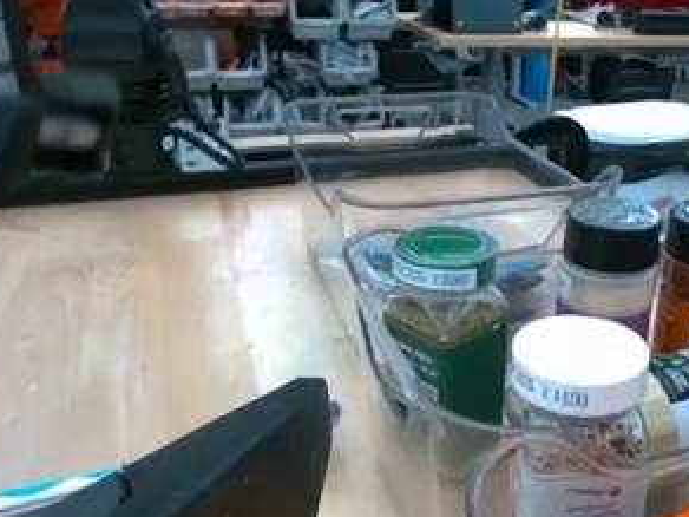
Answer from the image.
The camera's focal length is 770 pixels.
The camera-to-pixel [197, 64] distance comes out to 93 inches.
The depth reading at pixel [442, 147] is 32 inches.
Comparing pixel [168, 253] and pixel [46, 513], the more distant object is pixel [168, 253].
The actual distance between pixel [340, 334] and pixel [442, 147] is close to 15 inches.
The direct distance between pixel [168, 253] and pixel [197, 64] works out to 73 inches.
